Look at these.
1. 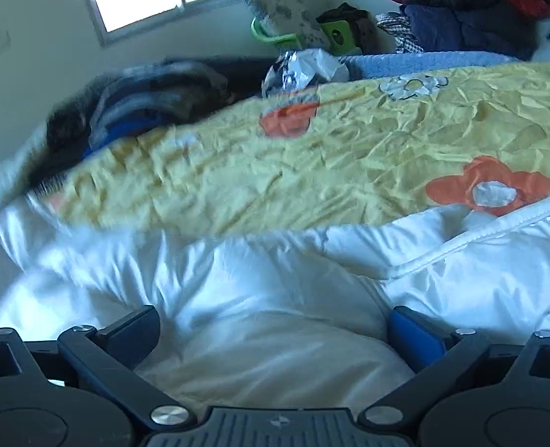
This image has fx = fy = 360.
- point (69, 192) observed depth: 0.48 m
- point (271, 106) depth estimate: 0.57 m
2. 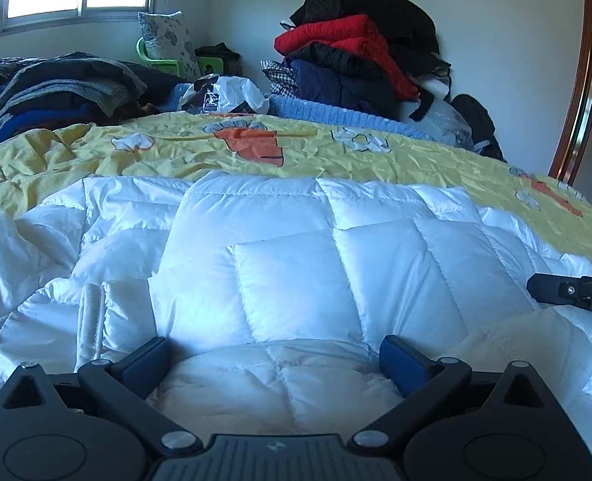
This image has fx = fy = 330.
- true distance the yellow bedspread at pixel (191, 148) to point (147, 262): 0.24 m
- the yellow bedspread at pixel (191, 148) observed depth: 0.35 m
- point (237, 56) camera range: 2.15 m
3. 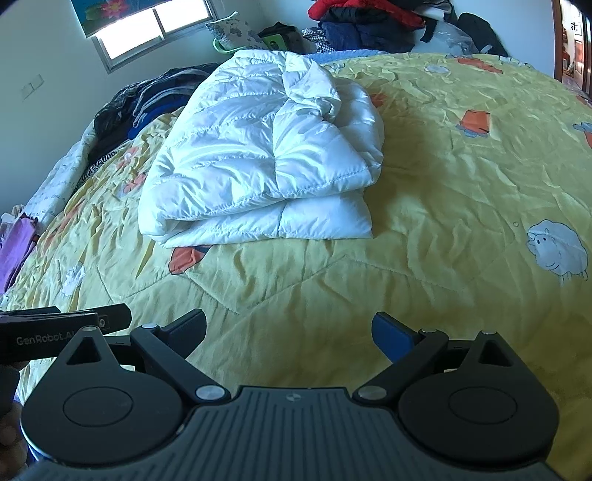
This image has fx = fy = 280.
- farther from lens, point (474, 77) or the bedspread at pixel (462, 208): Point (474, 77)
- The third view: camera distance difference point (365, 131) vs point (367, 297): 0.04 m
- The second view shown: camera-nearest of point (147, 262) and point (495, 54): Point (147, 262)
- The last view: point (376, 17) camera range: 1.05 m
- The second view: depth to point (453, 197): 0.25 m
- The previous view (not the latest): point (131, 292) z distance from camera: 0.13 m
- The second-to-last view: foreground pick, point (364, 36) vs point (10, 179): Point (10, 179)
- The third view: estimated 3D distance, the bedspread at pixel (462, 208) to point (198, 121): 0.28 m
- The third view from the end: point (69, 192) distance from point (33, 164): 0.48 m
